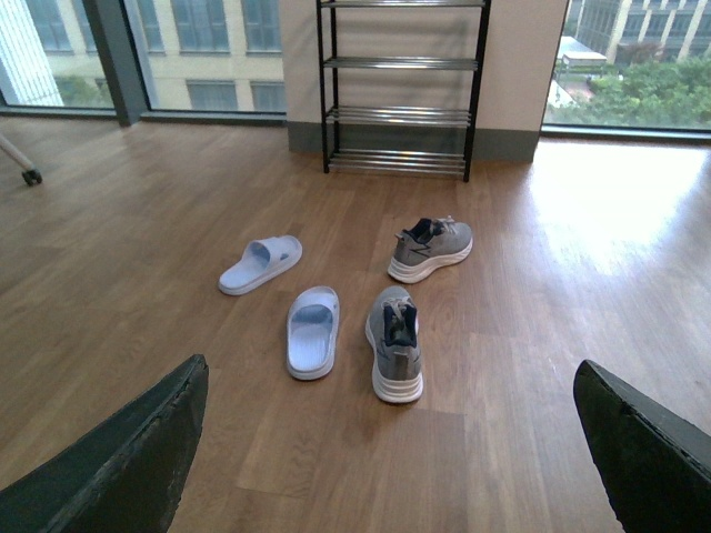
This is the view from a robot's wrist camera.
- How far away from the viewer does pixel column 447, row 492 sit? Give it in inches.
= 23.4
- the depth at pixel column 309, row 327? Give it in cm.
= 83.5
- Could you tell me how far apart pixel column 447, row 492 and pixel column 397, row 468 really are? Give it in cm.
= 7.5
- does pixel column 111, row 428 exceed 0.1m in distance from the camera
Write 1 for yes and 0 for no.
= 0
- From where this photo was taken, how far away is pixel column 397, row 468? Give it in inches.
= 24.7
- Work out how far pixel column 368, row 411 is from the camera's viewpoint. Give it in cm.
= 70.3
